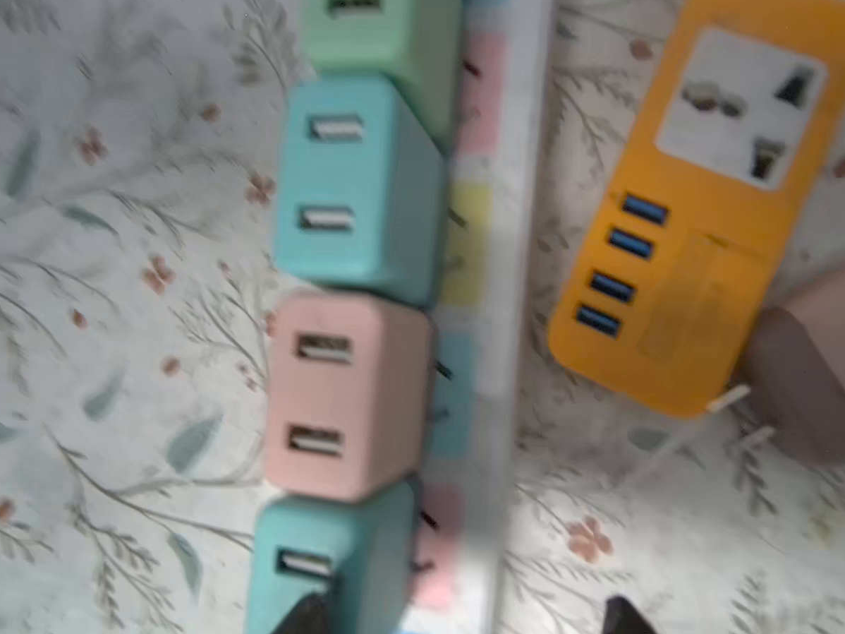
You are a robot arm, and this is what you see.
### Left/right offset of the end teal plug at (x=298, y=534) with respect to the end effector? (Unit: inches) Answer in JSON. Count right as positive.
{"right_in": -1.5}

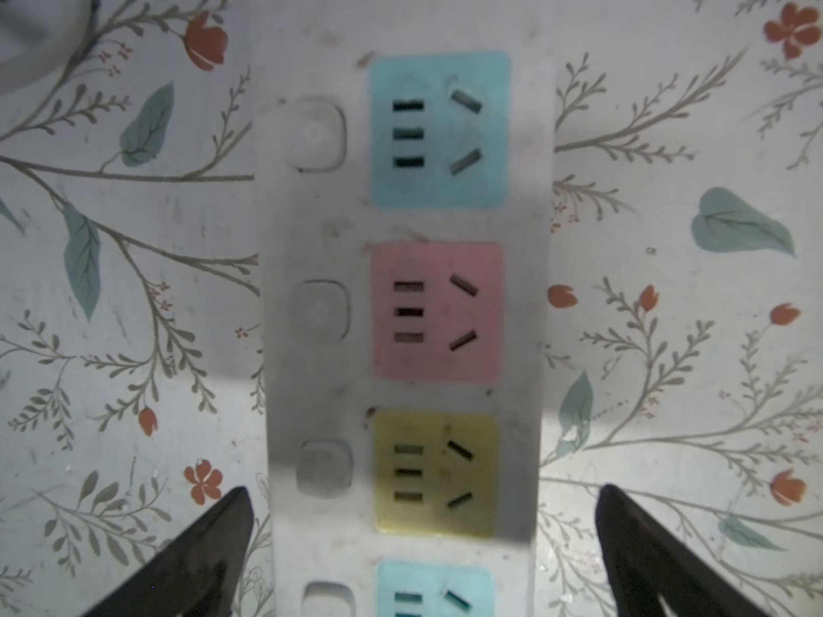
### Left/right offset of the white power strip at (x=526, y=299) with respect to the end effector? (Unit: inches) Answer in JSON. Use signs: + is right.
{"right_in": 1.0}

